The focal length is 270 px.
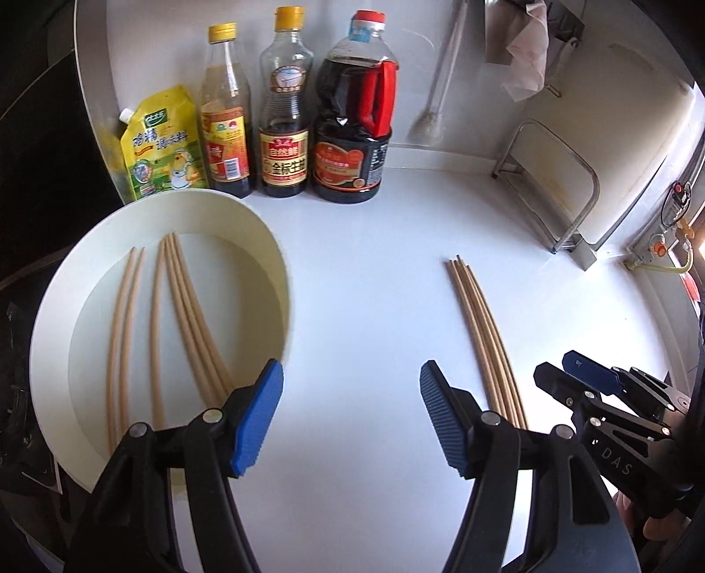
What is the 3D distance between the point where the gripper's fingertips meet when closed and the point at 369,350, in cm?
12.3

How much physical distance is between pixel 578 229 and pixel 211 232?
536 mm

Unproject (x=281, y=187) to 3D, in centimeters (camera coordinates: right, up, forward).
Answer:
(-9.4, 14.5, 33.5)

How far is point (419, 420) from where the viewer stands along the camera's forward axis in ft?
0.717

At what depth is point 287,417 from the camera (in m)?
0.207

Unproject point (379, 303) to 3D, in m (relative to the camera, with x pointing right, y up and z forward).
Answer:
(0.029, -0.009, 0.280)

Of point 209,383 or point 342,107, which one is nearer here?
point 209,383

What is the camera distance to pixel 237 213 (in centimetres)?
23.3

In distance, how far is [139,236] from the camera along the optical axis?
0.784ft

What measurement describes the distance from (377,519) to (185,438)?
7.49 inches

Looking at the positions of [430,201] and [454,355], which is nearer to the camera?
[454,355]

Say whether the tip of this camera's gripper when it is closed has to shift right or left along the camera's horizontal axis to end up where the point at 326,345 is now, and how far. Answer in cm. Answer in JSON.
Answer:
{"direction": "left", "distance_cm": 2.4}

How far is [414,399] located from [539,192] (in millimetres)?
508

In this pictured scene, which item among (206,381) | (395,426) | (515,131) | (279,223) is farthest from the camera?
(515,131)

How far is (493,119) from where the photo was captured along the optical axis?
0.374 m

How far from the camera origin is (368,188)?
34.6 centimetres

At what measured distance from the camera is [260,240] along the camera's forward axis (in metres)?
0.232

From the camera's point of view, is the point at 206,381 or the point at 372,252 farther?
the point at 372,252

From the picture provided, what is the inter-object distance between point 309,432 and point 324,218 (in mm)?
254

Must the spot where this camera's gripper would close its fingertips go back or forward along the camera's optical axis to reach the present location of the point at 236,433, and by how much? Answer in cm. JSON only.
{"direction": "back", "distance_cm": 6.1}

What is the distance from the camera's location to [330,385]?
228 mm

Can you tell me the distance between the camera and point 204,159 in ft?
1.013

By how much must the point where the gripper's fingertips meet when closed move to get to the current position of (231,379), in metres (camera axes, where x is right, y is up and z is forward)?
(-0.097, -0.033, 0.065)

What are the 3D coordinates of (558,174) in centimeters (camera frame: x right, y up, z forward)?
(35.4, 20.6, 32.6)

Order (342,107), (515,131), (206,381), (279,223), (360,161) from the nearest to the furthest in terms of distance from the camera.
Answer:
1. (206,381)
2. (342,107)
3. (360,161)
4. (279,223)
5. (515,131)

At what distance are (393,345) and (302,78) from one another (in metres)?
0.302

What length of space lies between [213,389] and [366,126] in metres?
0.314
